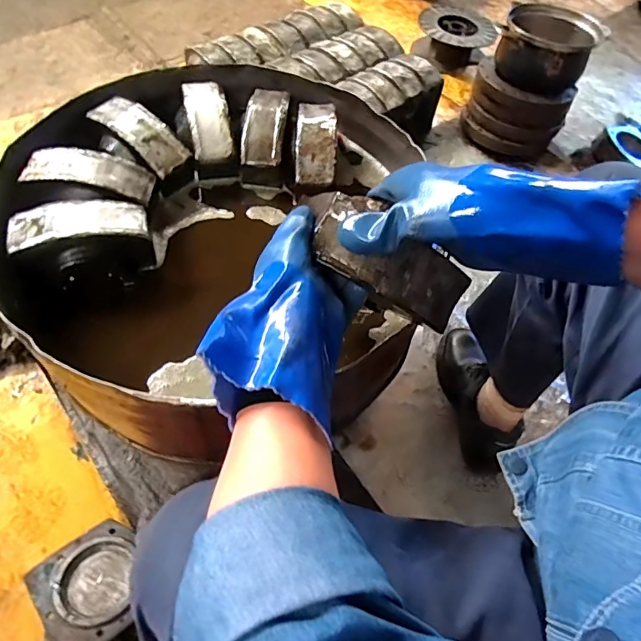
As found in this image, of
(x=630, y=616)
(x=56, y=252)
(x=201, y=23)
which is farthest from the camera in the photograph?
(x=201, y=23)

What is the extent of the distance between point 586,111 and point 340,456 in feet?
4.550

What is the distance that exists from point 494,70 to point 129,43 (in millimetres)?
1134

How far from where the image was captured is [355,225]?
1.285ft

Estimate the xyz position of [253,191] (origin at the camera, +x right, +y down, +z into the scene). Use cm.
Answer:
(-10.4, -20.0, 73.7)

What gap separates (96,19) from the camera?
1.589m

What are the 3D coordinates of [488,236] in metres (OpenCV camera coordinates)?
(0.124, -0.062, 0.349)

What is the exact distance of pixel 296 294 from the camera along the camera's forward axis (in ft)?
1.140

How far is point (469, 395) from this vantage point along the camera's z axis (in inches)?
33.19

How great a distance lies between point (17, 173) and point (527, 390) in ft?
2.553

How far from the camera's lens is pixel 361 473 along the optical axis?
2.717ft

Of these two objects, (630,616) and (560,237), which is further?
(560,237)

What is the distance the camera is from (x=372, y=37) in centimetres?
129.0

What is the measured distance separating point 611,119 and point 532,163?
422 mm

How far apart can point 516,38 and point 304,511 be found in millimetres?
1240

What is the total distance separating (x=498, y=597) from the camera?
1.095 ft

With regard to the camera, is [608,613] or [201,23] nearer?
[608,613]

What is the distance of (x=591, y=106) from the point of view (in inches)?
59.90

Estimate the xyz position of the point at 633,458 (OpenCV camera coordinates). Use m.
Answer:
(0.175, 0.077, 0.264)

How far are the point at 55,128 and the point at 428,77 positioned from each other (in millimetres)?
926

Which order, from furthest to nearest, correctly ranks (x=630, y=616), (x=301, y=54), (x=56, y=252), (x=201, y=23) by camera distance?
(x=201, y=23) > (x=301, y=54) > (x=56, y=252) > (x=630, y=616)

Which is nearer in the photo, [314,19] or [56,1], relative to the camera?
[314,19]

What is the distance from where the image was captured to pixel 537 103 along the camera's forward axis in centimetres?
119.5
